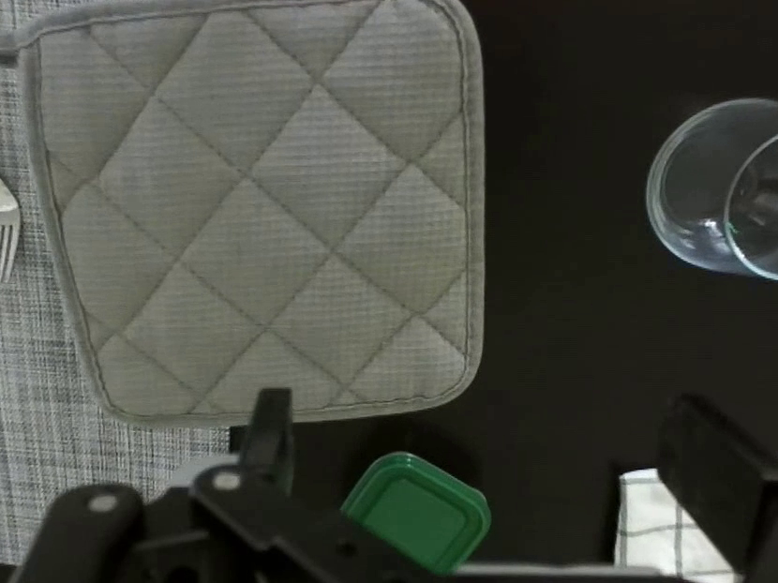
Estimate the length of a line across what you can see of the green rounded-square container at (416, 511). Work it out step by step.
Actual size ≈ 9.4 cm
Edges: (364, 471), (478, 546)
Apparent size = √((478 − 364)² + (546 − 471)²) = 136 px
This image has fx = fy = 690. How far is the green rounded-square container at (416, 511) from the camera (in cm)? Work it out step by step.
Depth = focal length × actual size / apparent size = 690 × 9.4 / 136 = 47.7 cm
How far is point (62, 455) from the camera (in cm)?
50.9
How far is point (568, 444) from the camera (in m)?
0.47
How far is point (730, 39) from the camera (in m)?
0.38
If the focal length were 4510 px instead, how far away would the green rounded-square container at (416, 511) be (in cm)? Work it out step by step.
Depth = focal length × actual size / apparent size = 4510 × 9.4 / 136 = 311.7 cm
